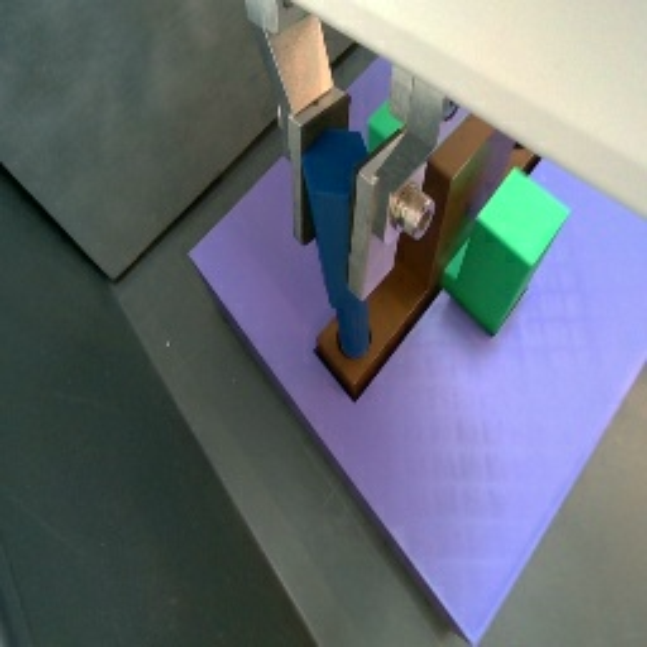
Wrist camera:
### How far away from the viewer does point (x=415, y=203) sit in cm? Number only.
11.0

### What's the distance from my viewpoint to point (x=64, y=226) in cm? Number only.
30.3

### point (x=350, y=430) further from lens than point (x=51, y=587)
Yep.

